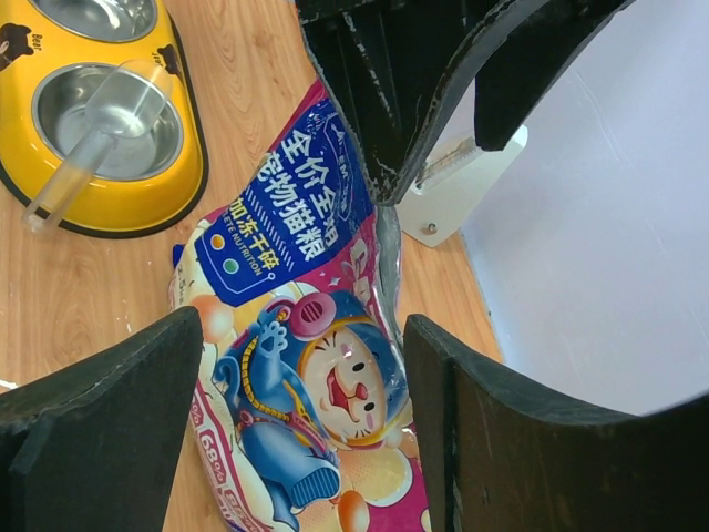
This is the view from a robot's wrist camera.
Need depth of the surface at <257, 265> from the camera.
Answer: approx. 337 mm
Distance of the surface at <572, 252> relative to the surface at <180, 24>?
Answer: approx. 593 mm
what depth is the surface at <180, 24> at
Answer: approx. 607 mm
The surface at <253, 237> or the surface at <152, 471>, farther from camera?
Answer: the surface at <253, 237>
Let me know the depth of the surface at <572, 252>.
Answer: approx. 634 mm
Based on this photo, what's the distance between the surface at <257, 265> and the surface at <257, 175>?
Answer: approx. 64 mm
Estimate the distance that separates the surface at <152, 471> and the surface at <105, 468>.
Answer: approx. 25 mm
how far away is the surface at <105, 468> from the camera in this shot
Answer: approx. 82 mm
